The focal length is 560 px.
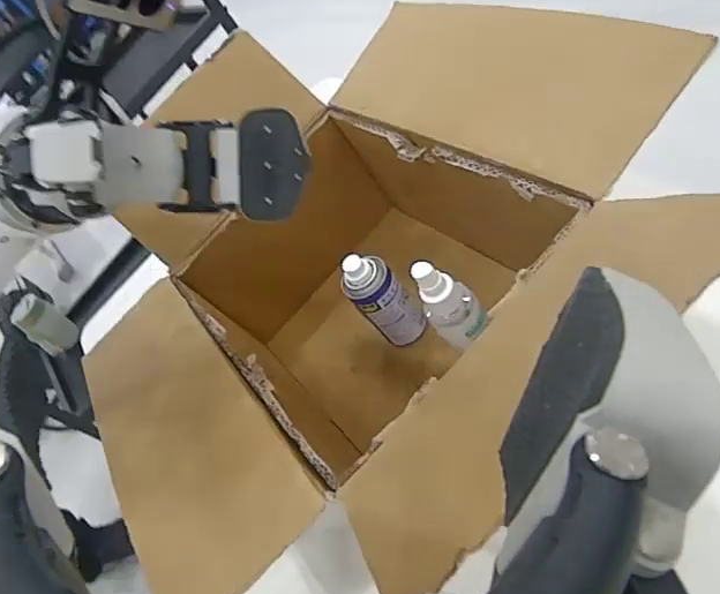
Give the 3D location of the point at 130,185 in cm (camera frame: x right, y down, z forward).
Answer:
(-11.8, -5.5, 27.6)

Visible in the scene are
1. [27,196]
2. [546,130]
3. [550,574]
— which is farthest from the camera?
[546,130]

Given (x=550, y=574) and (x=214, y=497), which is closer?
(x=550, y=574)

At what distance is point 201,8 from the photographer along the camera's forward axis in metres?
0.934

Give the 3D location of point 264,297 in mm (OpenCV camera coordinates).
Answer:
(-104, 5, 605)

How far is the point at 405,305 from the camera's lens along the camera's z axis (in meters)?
0.510

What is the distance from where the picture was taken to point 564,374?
91mm

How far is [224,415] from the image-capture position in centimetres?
38.6

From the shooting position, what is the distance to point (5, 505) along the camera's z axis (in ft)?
0.235

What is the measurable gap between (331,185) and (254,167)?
1.012 ft

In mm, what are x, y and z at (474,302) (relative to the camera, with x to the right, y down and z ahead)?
(88, 7, 442)

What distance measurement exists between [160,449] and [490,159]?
1.008 ft

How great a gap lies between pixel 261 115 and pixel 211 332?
0.716ft

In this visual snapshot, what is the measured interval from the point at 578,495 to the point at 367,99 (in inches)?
18.23

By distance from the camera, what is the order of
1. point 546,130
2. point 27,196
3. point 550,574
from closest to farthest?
point 550,574, point 27,196, point 546,130

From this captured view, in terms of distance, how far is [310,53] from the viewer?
2.152 metres

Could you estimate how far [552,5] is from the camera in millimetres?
1632

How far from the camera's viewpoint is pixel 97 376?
472 millimetres

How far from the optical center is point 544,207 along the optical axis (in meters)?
0.385

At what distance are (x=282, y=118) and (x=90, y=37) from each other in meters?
0.117

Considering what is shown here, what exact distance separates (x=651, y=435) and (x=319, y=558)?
1.483 feet

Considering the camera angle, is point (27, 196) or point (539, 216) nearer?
point (27, 196)

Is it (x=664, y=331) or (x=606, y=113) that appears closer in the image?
(x=664, y=331)
